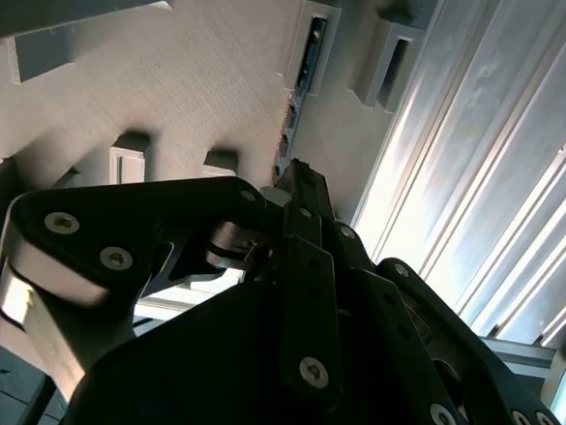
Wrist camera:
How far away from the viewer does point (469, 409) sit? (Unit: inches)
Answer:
3.5 inches
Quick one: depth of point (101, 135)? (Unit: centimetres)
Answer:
19.9 centimetres
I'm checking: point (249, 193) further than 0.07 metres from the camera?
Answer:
Yep
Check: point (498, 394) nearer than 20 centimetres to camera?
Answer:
Yep
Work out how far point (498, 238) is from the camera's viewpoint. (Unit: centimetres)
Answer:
24.5 centimetres
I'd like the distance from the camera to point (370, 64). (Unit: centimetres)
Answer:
17.0 centimetres
